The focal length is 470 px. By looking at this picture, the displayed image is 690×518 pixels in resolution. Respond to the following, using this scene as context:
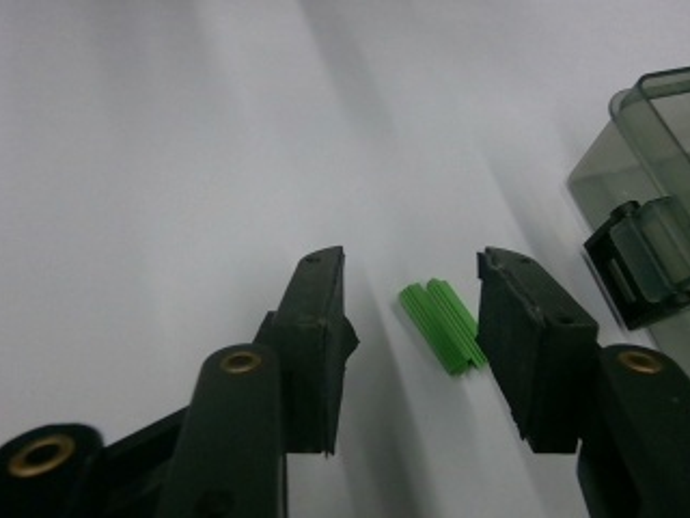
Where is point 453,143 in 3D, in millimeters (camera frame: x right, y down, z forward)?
(36, -37, 150)

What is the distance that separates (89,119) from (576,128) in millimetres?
158

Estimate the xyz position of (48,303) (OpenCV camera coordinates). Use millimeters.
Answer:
(-76, 11, 124)

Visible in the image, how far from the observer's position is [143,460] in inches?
2.48

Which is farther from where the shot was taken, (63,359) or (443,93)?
(443,93)

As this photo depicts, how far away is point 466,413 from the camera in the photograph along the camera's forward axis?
0.114m

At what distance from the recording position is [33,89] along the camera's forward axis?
0.154m

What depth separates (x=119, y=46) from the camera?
163mm

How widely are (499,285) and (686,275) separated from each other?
49 millimetres

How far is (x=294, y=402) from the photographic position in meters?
0.072

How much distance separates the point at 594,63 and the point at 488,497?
15.5 centimetres

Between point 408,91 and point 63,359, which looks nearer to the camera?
point 63,359

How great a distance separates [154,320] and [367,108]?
3.62 inches

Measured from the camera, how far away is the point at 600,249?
122 mm

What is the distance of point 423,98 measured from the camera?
15.8 centimetres

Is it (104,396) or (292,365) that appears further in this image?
(104,396)

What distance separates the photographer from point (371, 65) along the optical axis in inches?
6.44
